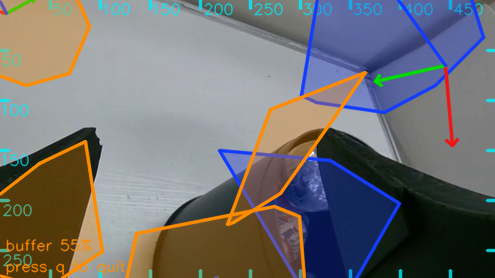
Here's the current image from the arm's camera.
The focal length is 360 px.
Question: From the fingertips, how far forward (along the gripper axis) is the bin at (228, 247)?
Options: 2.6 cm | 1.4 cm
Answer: 2.6 cm

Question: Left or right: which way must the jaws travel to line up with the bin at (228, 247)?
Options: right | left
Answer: right

